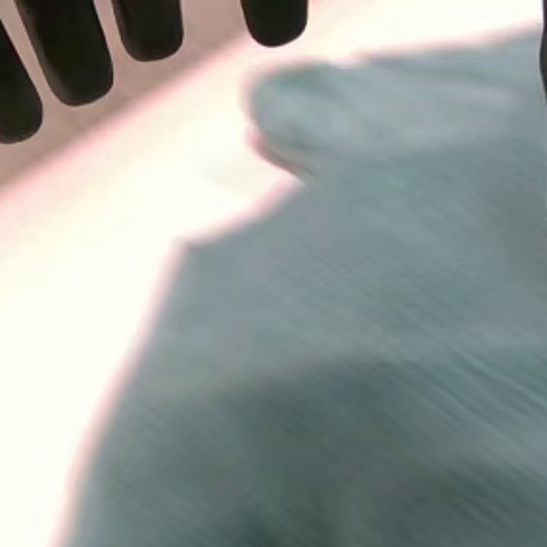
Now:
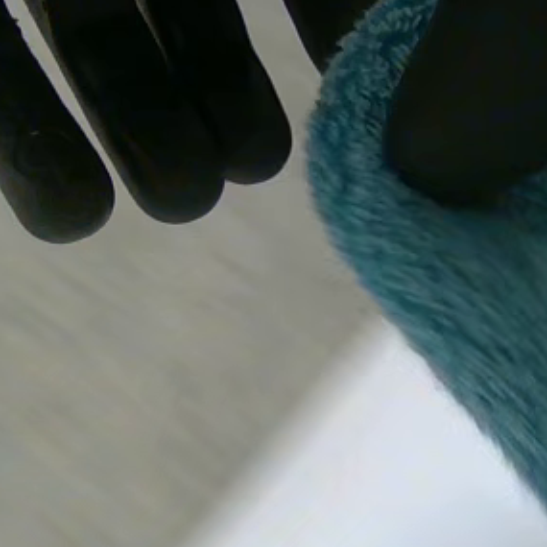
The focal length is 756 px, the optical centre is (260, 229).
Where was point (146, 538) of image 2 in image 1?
out of view
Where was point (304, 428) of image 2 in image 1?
out of view
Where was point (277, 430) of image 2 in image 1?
out of view
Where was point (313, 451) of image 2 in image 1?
out of view
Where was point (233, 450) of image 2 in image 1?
out of view
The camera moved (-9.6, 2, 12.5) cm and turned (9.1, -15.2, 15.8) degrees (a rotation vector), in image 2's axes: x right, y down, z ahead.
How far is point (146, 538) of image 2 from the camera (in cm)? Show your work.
Match in image 1: out of view, so can't triangulate
Depth by eye ≈ 61.4 cm
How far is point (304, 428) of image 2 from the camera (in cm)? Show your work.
Match in image 1: out of view, so can't triangulate
Depth by eye ≈ 59.6 cm
